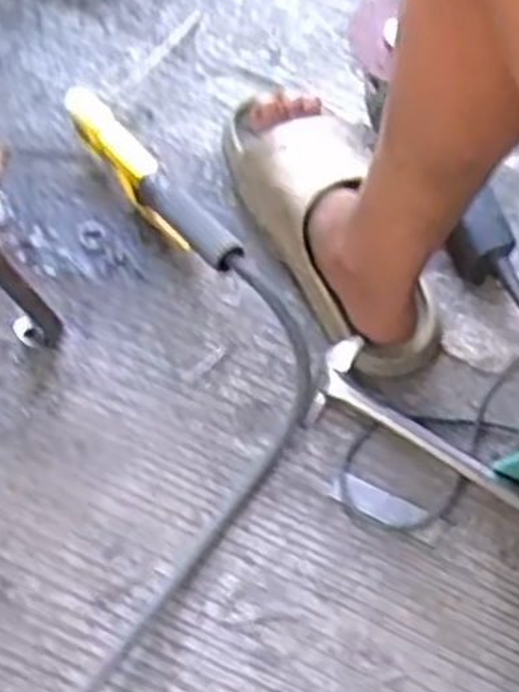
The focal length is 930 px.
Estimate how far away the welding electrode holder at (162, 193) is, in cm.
83.6
